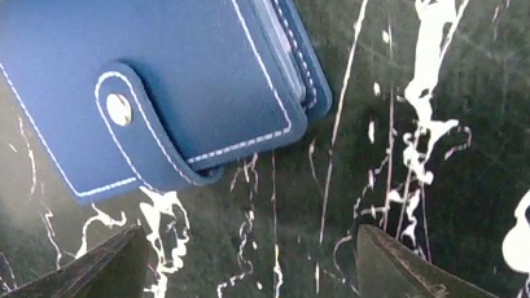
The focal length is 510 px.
Question: The card holder at (156, 56) — how far ahead of the fingertips along the approach axis?
Answer: 0.031 metres

Question: What side-to-side motion aligns the claw with the card holder at (156, 56)?
Answer: 0.025 metres left

